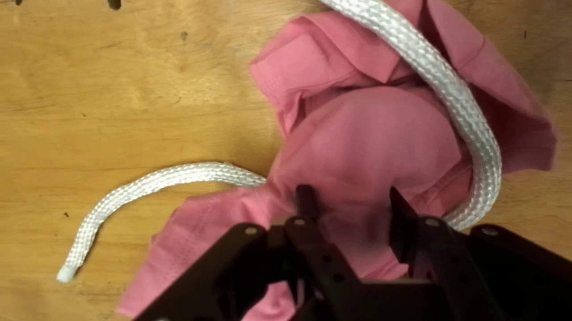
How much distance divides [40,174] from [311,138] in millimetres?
238

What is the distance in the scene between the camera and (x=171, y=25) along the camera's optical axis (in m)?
0.205

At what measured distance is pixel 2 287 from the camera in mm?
327

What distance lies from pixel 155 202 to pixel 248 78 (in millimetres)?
125

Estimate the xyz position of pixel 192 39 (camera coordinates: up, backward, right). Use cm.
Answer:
(7.8, -20.5, -5.9)

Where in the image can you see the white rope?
(469, 111)

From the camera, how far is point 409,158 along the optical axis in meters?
0.155

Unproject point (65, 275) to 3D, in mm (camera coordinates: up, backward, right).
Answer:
(-102, -296, -200)

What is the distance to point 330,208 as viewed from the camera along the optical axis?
0.496ft

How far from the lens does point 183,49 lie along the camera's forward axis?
0.209m

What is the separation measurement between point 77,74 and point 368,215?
0.712 ft

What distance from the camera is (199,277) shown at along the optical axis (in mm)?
95

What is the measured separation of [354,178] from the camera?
0.154 metres

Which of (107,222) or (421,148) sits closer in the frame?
(421,148)

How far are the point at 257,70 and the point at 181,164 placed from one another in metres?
0.096

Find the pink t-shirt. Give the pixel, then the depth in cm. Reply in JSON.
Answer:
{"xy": [366, 120], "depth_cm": 15.4}

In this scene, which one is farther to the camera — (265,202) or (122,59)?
(122,59)

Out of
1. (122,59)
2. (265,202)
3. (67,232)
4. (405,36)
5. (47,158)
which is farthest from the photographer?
(67,232)

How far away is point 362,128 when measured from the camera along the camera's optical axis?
15.4 centimetres
